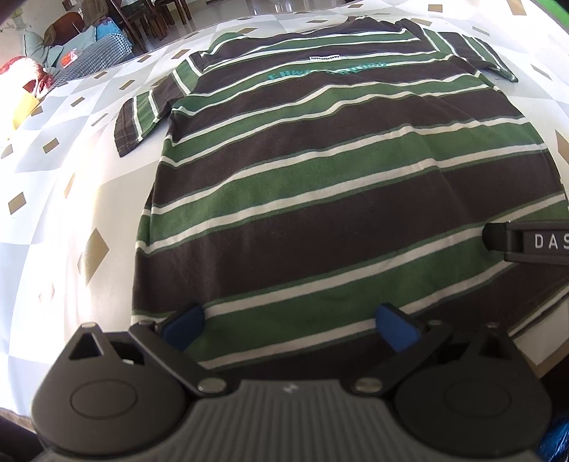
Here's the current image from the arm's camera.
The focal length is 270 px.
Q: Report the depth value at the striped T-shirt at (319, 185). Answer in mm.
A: 166 millimeters
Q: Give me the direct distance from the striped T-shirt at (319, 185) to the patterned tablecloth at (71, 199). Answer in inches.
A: 14.2 inches
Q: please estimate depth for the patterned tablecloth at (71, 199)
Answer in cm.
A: 28.5 centimeters
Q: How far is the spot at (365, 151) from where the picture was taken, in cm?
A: 17.2 centimeters
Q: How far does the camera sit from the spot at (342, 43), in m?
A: 0.283 meters
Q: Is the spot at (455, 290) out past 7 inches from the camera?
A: no
